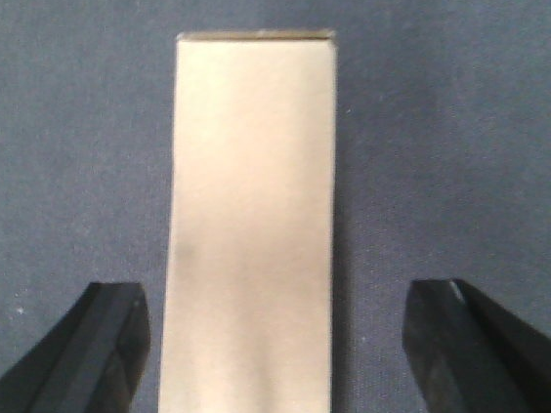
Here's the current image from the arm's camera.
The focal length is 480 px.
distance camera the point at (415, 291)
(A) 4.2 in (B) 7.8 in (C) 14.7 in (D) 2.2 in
(A)
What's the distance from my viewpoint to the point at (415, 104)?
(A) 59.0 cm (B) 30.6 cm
(B)
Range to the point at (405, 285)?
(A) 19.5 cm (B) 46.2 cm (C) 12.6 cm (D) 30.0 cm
(D)
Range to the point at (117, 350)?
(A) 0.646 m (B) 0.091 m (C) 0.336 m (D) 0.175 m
(B)
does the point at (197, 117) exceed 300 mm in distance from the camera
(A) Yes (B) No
(B)
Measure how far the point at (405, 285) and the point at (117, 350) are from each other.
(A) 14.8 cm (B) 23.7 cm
(B)
